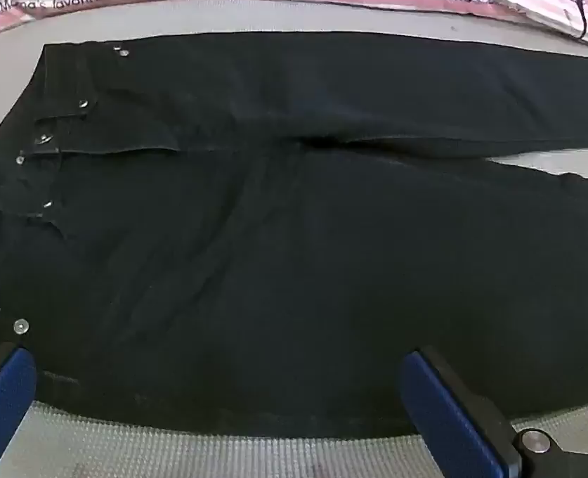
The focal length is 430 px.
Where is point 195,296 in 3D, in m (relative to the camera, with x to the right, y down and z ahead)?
(-0.056, 0.033, 0.241)

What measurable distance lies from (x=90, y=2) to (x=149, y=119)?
305 millimetres

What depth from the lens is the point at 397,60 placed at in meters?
0.418

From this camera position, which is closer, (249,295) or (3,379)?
(3,379)

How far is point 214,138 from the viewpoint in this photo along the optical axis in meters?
0.310

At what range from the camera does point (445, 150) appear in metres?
0.332

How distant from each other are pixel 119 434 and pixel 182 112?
0.240 metres

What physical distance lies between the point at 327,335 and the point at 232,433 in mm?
74

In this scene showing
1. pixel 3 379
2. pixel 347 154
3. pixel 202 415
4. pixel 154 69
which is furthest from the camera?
pixel 154 69

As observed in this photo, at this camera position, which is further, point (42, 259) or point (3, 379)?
point (42, 259)

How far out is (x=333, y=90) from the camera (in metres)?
0.372

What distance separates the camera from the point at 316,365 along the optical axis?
22.4 cm

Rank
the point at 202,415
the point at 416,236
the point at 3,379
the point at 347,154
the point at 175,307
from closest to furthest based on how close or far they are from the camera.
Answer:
1. the point at 3,379
2. the point at 202,415
3. the point at 175,307
4. the point at 416,236
5. the point at 347,154

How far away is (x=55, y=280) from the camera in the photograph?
234mm

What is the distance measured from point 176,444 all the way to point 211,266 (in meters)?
0.106

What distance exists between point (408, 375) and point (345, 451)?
0.357 feet

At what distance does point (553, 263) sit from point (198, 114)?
29.3 cm

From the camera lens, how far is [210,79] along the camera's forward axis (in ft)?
1.212

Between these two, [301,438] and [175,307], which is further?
[175,307]

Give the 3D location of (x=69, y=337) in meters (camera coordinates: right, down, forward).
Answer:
(-0.123, 0.057, 0.214)

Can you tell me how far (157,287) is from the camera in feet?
0.787

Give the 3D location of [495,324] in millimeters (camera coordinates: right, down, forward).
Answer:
(128, 53, 248)

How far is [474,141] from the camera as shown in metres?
0.345
